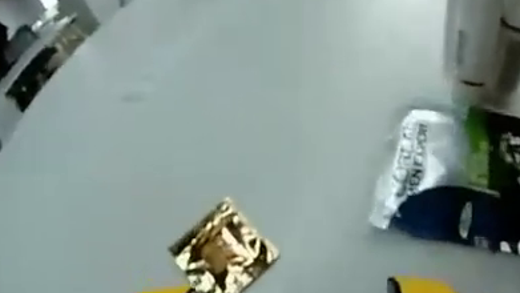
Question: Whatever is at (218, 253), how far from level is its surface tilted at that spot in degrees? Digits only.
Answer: 1

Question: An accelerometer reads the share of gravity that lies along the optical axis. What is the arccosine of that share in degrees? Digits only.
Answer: 42

